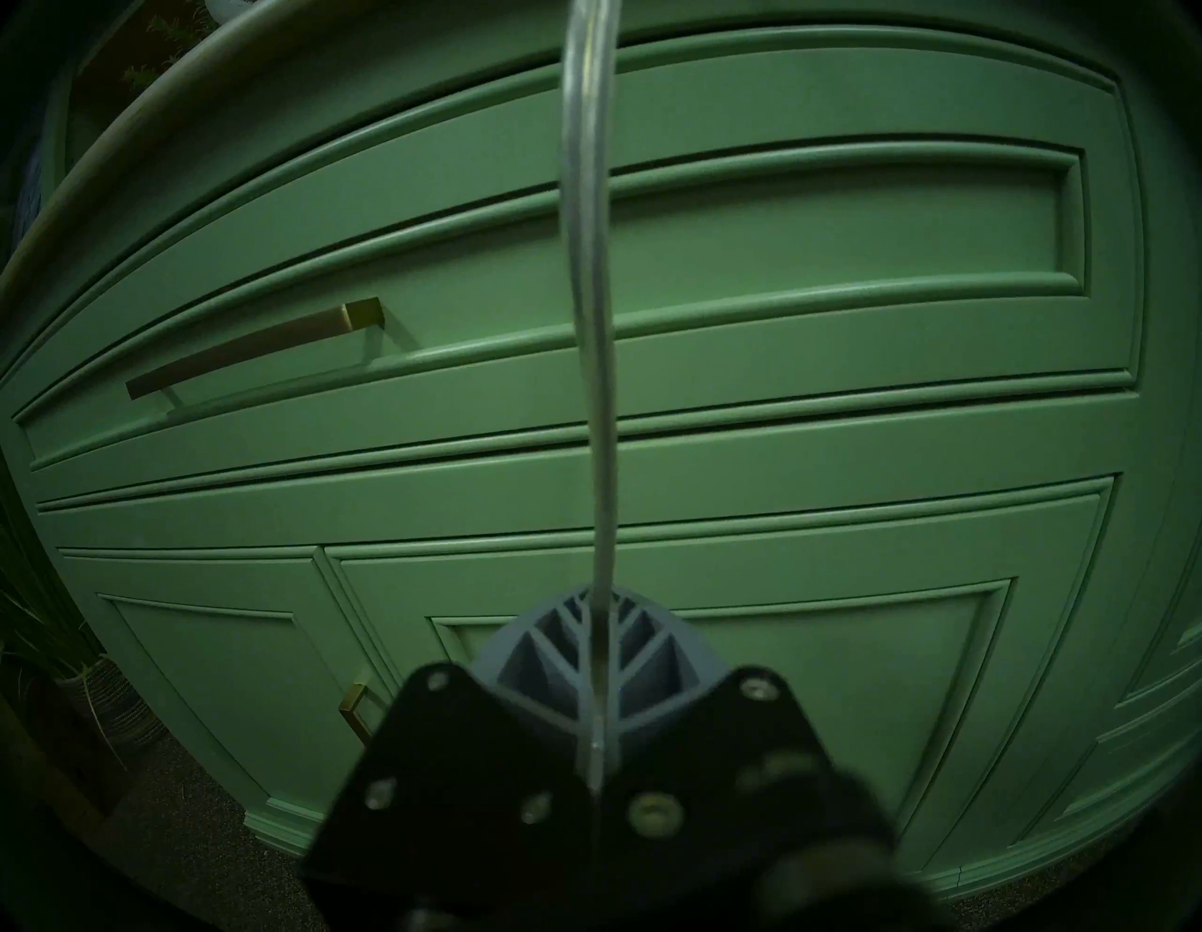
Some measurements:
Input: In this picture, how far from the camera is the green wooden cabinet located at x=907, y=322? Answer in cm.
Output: About 15.0 centimeters.
